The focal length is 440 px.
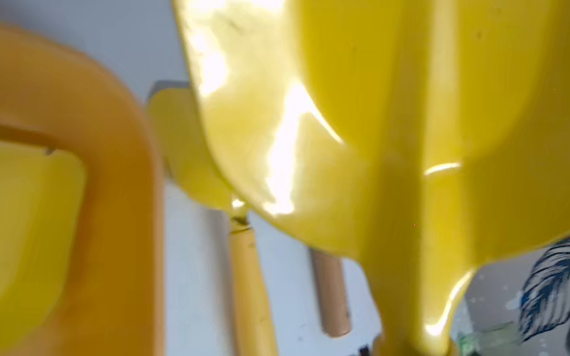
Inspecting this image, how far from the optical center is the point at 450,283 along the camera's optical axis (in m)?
0.077

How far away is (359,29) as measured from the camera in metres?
0.080

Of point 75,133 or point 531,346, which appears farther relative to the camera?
point 531,346

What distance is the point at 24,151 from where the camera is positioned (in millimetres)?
255

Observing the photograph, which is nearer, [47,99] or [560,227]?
[560,227]

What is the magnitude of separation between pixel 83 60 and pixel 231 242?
5.77 inches

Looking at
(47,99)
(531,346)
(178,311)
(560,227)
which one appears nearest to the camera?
(560,227)

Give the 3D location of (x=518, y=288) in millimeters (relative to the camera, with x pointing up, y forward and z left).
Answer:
(-178, 696, -386)

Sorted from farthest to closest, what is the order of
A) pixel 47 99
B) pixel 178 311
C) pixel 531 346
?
1. pixel 531 346
2. pixel 178 311
3. pixel 47 99

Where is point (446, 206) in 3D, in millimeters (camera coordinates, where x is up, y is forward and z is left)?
(-5, 81, -30)

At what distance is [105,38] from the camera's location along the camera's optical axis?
0.328 m

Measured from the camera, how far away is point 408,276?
78 mm

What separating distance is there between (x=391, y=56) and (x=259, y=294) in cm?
27.2

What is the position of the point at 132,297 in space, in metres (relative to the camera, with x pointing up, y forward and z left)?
(-0.050, 0.242, 0.065)

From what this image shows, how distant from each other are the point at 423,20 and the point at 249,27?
1.20 inches

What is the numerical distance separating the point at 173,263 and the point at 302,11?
266 mm

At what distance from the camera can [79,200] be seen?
26.6cm

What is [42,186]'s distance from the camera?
258 millimetres

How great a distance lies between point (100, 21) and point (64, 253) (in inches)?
5.73

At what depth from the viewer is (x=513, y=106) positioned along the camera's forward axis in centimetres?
7.8

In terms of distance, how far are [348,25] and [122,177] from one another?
19.8 cm

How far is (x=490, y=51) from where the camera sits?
74 millimetres
